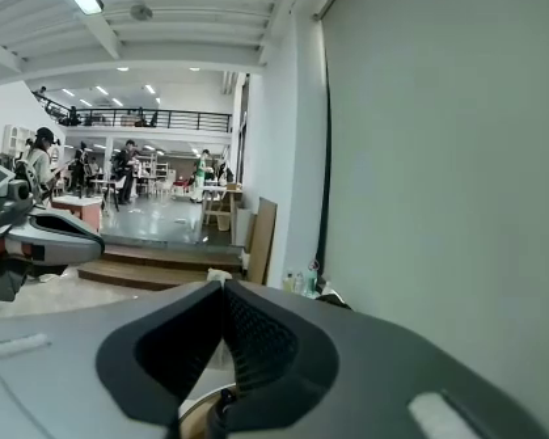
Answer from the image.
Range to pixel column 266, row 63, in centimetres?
I'd say 204.3 cm.
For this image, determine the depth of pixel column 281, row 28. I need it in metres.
1.419 m from the camera.
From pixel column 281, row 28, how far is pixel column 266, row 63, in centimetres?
That's roughly 65.9 cm.
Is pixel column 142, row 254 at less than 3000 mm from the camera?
Yes.
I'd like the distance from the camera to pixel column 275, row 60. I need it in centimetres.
169.4 cm.
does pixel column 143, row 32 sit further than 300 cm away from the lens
No.
